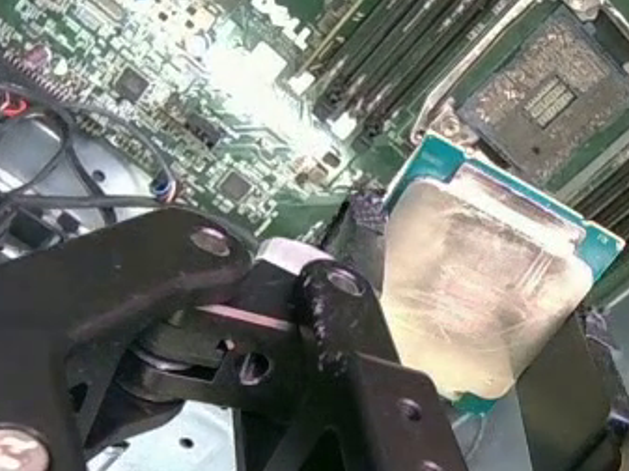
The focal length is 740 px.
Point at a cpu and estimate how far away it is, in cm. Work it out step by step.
Position in the image: (480, 294)
Edges: (387, 220), (555, 332)
Span in pixels = √((555 - 387)² + (332 - 220)²) = 202 px
True span ≈ 4.1 cm
Depth = focal length · true span / span in pixels = 740 · 4.1 / 202 = 15.0 cm
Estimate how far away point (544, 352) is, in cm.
15.3
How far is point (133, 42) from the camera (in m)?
0.295
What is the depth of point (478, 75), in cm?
29.8
